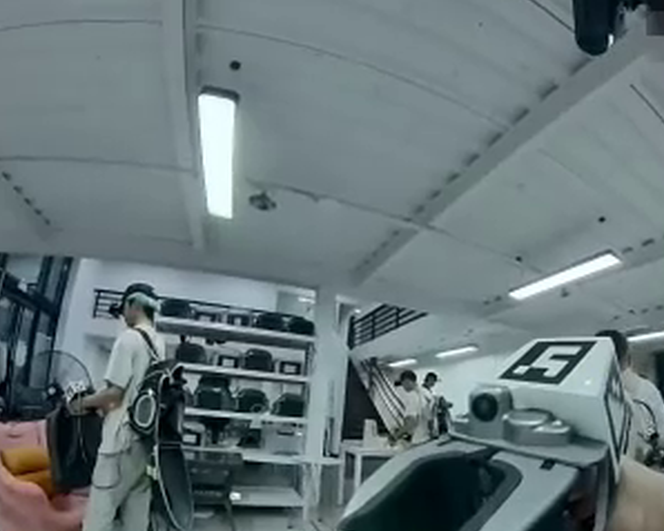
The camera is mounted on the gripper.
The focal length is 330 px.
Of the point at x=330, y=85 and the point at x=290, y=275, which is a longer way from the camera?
the point at x=290, y=275
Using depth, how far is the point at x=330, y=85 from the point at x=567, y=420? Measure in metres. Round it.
2.3 m
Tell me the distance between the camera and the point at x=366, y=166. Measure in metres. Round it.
2.7 m
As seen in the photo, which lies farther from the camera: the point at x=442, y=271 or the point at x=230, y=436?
the point at x=442, y=271
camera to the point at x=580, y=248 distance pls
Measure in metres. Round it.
3.2 m
